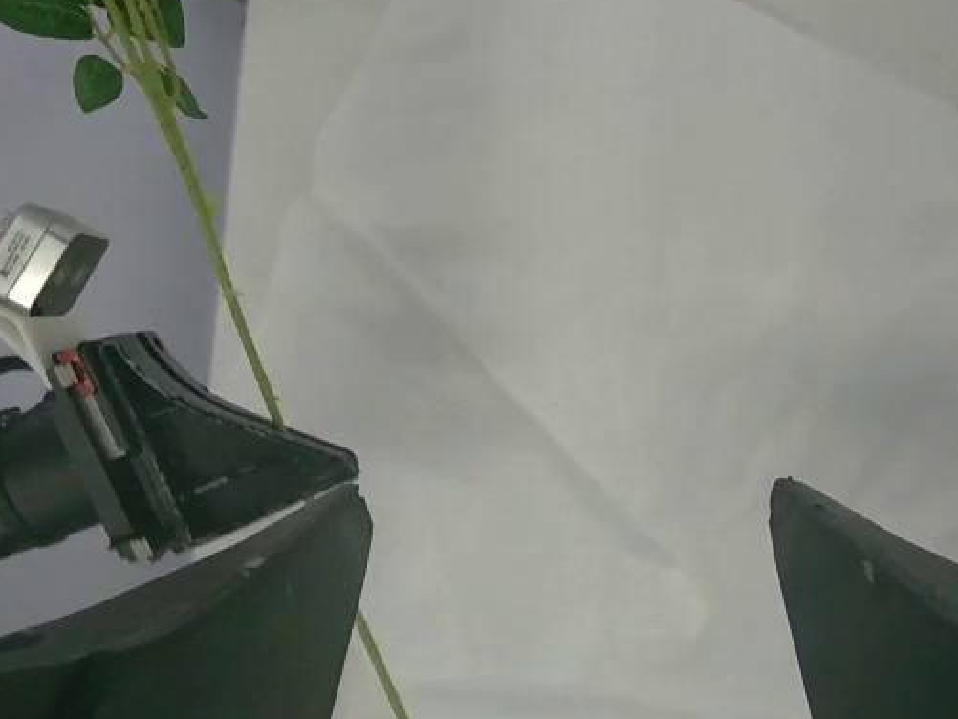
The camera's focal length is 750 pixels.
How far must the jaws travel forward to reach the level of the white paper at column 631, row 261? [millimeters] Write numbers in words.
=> Two hundred sixty-seven millimetres.
